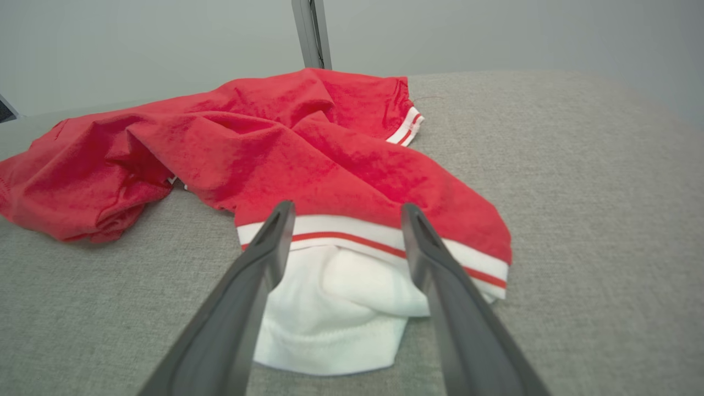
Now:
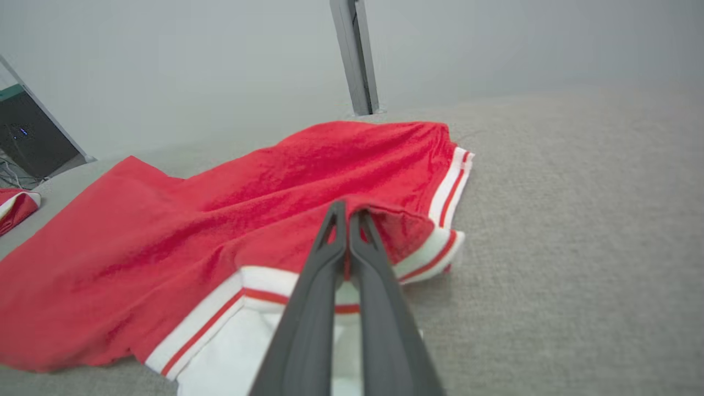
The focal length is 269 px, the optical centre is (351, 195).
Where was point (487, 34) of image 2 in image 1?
[438, 14]
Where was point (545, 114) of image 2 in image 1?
[465, 89]
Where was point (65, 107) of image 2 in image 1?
out of view
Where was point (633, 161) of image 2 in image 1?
[525, 131]
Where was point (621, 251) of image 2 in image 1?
[490, 200]
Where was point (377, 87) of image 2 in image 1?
[332, 59]
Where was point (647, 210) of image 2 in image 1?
[522, 169]
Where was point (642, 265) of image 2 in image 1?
[503, 211]
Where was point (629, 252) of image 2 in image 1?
[496, 201]
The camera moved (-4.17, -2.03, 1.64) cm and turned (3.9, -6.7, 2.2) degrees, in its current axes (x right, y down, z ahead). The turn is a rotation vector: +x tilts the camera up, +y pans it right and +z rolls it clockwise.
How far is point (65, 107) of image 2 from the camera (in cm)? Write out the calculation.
In image 1: out of view, so can't triangulate
Depth: about 80.8 cm
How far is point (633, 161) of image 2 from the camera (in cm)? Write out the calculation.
In image 1: (525, 131)
Lens distortion: too large to triangulate
Depth: about 19.3 cm
